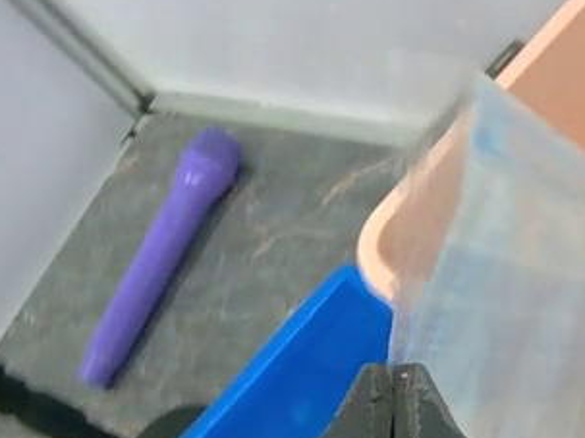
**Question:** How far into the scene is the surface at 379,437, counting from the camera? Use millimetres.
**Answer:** 102 mm

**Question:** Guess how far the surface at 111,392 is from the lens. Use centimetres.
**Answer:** 67.9 cm

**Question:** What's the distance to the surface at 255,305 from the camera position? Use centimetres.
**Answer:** 64.4 cm

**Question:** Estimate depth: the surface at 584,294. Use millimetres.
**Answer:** 204 mm

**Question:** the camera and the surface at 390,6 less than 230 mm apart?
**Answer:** no

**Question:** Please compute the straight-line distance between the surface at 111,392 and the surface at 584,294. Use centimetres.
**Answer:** 53.6 cm

